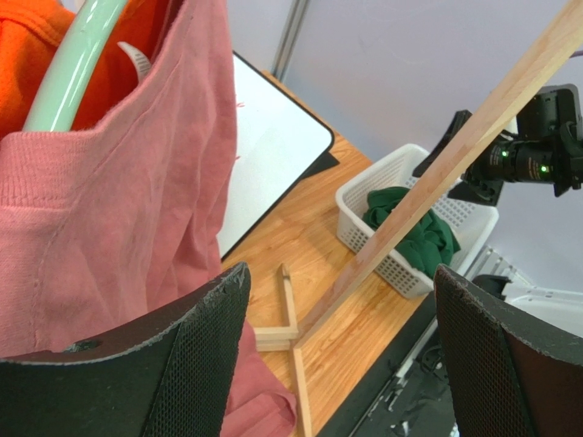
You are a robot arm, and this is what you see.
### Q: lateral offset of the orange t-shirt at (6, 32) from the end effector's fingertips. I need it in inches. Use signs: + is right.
-3.7

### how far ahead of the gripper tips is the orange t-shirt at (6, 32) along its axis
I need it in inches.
1.1

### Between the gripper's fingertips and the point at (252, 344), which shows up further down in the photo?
the point at (252, 344)

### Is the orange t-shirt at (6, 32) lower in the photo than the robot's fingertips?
no

